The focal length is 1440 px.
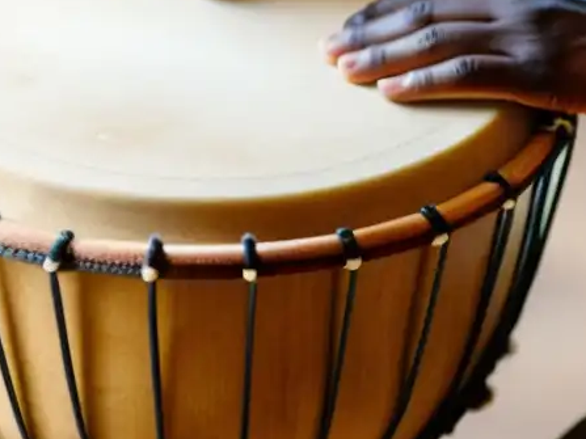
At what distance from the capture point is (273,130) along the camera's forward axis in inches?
30.8

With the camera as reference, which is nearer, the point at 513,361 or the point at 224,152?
the point at 224,152

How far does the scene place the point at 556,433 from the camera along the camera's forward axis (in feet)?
4.79

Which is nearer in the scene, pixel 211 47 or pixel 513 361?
pixel 211 47

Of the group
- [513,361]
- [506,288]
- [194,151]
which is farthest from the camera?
[513,361]

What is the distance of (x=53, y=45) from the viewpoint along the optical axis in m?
0.85

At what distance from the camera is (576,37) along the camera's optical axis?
0.84 metres

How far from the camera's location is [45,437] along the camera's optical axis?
2.82 ft

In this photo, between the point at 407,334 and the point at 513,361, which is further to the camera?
the point at 513,361

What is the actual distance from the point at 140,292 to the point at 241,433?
118mm

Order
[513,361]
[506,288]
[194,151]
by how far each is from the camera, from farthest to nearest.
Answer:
[513,361], [506,288], [194,151]

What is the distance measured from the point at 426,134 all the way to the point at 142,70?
170 millimetres

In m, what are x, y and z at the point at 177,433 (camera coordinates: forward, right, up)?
(0.82, -0.07, -0.12)

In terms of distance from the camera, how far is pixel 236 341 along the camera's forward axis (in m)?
0.78

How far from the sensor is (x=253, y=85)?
821 mm

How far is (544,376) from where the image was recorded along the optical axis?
1.53 meters

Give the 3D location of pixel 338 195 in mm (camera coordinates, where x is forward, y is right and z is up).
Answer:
(745, 24, 12)

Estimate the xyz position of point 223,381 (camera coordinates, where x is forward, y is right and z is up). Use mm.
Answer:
(793, -38, -89)

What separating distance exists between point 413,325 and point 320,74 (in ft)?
0.51

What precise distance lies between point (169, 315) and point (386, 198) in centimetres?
13

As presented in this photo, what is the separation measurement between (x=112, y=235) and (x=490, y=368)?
13.0 inches

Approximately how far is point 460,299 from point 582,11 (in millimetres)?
185

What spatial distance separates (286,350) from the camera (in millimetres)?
788
